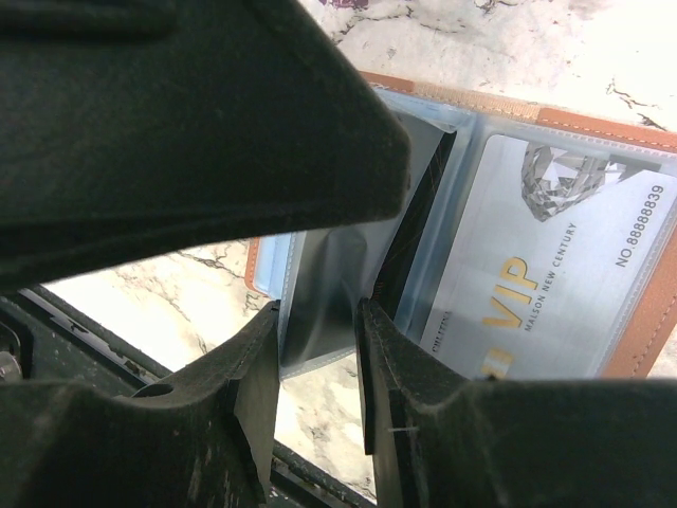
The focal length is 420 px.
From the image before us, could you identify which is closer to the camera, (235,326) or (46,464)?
(46,464)

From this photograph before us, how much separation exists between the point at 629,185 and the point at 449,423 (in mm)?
121

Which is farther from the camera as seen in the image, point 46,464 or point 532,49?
point 532,49

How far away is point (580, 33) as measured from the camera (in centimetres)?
12.6

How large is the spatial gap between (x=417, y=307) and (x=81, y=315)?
0.774 feet

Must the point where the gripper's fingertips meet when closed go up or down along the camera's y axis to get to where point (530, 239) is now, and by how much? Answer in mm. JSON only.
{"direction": "up", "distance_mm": 25}

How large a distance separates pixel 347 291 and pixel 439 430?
0.099 m

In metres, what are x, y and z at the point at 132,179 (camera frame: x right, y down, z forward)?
(-0.023, -0.008, 0.045)

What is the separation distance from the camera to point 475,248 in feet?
0.477

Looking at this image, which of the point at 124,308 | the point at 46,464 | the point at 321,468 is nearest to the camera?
the point at 46,464

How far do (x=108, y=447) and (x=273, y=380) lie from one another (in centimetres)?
7.2

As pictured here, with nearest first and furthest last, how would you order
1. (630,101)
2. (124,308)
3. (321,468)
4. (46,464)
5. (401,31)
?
1. (46,464)
2. (630,101)
3. (401,31)
4. (321,468)
5. (124,308)

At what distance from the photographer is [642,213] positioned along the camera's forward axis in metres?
0.125

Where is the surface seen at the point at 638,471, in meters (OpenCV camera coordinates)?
(0.021, 0.015, 0.028)

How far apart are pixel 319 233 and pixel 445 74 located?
0.247 feet

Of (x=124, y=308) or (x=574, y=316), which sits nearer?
(x=574, y=316)

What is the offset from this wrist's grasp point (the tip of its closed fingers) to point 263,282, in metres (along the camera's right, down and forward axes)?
(-0.032, -0.007, 0.051)

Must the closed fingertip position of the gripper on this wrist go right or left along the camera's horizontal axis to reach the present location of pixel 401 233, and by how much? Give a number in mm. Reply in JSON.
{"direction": "right", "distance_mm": 28}

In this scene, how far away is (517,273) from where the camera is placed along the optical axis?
5.50 inches

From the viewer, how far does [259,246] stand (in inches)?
7.74

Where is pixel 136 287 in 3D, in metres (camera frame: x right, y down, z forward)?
(-0.120, 0.018, 0.242)

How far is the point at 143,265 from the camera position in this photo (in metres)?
0.236

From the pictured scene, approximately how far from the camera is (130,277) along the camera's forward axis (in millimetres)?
243

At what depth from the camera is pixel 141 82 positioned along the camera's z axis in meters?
0.041

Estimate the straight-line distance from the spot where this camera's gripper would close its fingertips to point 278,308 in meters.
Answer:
0.019

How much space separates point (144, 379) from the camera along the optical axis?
26.6 centimetres

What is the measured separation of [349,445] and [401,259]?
100 mm
